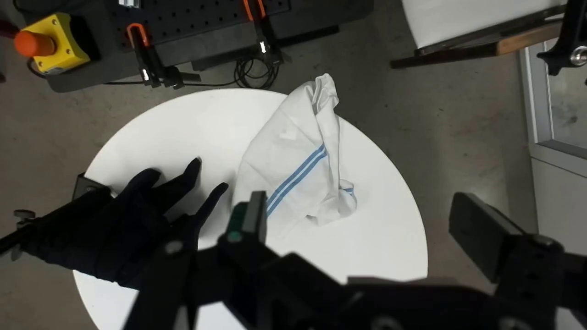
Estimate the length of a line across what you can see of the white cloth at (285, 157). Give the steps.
Physical size ≈ 23.2 cm
Edge pixels: (240, 165), (338, 148)
Apparent size = √((338 - 240)² + (165 - 148)²) = 99 px
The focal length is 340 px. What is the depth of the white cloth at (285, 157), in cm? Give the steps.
Depth = focal length × physical size / apparent size = 340 × 23.2 / 99 = 79.7 cm
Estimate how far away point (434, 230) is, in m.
1.643
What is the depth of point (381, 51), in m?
1.453
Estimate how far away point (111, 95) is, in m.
1.615
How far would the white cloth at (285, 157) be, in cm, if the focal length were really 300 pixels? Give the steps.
Depth = focal length × physical size / apparent size = 300 × 23.2 / 99 = 70.3 cm
